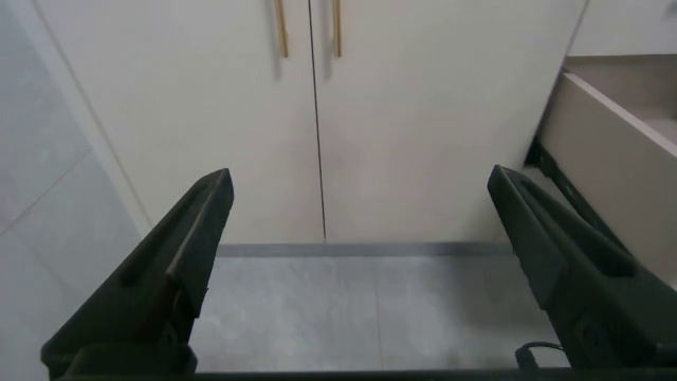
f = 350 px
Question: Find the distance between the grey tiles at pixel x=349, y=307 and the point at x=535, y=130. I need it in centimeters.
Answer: 57.4

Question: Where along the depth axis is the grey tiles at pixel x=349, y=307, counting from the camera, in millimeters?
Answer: 858

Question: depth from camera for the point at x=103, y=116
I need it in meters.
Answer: 0.629

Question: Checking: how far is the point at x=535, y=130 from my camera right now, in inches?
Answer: 25.5

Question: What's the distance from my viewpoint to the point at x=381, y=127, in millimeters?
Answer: 645

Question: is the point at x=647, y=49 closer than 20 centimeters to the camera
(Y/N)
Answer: N.

